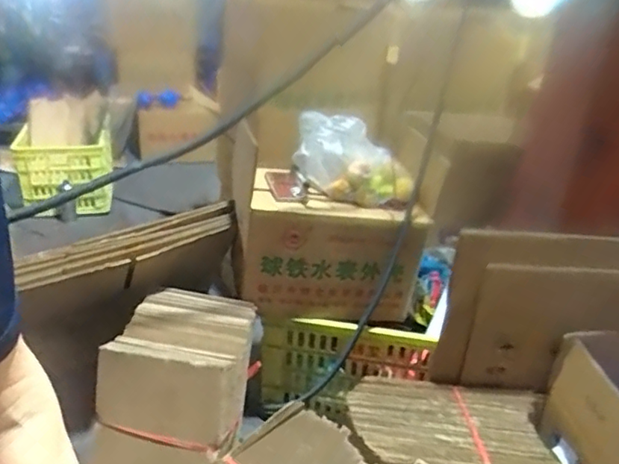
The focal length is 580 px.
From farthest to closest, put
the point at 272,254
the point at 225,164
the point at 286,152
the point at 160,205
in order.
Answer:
the point at 160,205 > the point at 225,164 > the point at 286,152 > the point at 272,254

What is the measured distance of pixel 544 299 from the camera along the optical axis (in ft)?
3.781

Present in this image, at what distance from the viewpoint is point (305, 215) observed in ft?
4.137

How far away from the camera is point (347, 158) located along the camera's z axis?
134.5 centimetres

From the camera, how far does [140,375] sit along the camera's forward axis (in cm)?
109.3

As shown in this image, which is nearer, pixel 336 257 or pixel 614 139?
pixel 614 139

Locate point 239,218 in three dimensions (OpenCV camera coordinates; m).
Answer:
(-0.163, -0.032, 1.351)

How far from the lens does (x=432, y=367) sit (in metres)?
1.361

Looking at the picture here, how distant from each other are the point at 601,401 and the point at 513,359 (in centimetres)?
18.8

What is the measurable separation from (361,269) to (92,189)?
1.495m

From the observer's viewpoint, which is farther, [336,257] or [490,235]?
[336,257]

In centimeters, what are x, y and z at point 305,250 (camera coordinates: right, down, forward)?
(-0.8, 4.0, 126.4)

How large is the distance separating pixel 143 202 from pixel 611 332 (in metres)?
1.932

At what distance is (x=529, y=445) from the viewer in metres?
1.102

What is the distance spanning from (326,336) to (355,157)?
41.7 cm

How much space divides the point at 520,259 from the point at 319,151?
504mm

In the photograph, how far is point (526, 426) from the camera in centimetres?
114.2

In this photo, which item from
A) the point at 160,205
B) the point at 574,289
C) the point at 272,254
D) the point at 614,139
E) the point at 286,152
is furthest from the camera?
the point at 160,205

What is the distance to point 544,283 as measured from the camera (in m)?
1.126

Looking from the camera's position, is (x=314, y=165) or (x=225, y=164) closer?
(x=314, y=165)

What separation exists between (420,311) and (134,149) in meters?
1.896

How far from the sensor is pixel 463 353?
1.312 m

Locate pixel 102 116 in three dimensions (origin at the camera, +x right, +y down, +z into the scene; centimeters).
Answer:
(-91.4, -51.0, 257.7)
